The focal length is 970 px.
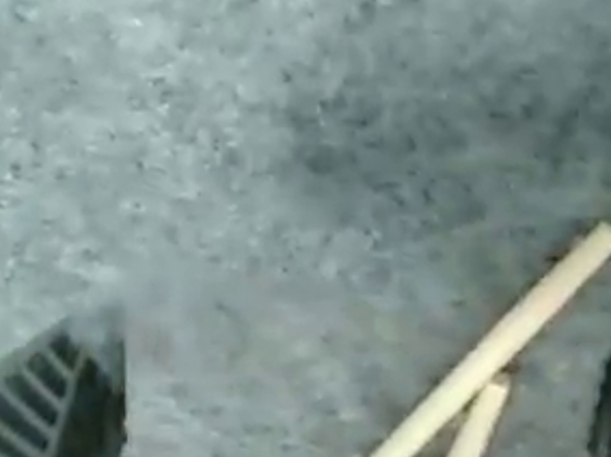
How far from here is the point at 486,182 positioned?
15.8cm

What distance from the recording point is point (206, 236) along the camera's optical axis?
0.16 meters

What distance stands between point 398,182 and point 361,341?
0.03 metres

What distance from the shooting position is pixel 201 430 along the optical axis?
0.19 metres

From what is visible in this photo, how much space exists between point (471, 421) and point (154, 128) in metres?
0.08

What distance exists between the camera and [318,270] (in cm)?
16.8

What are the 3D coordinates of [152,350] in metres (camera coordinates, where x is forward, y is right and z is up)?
(0.177, -0.028, -0.022)

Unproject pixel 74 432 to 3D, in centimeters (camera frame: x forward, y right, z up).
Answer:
(10.3, -2.5, -2.2)

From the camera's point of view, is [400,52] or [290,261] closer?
[400,52]

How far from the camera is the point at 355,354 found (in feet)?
0.59

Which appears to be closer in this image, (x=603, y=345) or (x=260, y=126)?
(x=260, y=126)

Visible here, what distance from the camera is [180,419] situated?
0.616ft

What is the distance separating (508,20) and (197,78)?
4.6cm

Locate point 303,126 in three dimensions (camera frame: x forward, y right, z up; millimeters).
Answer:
(151, 0, 16)

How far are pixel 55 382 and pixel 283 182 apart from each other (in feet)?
0.20

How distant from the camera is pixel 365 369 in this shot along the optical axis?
18.2cm

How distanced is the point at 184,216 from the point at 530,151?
0.06 metres

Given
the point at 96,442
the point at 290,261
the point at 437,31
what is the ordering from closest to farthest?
1. the point at 96,442
2. the point at 437,31
3. the point at 290,261

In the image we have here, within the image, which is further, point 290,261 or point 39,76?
point 290,261

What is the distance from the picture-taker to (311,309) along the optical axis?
17.3 cm

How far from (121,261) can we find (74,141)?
0.03 metres

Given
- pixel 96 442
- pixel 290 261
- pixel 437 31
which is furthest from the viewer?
pixel 290 261

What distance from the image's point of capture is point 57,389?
10.8cm
